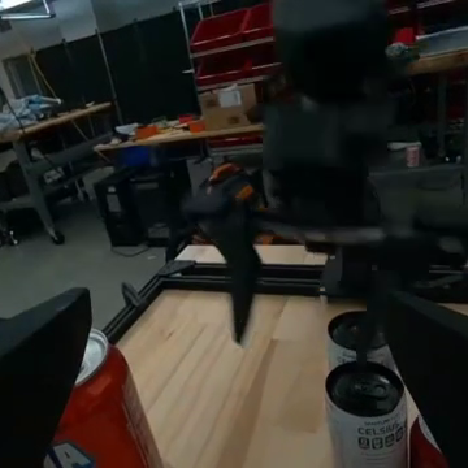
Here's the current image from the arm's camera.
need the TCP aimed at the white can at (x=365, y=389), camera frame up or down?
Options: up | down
down

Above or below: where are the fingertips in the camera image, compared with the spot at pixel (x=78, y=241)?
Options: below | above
below

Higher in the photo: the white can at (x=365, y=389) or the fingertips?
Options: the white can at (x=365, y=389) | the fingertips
the fingertips

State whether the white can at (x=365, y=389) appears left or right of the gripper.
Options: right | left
right

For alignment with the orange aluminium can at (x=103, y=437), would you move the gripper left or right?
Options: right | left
left

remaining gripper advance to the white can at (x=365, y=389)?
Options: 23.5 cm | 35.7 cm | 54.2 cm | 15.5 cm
15.5 cm

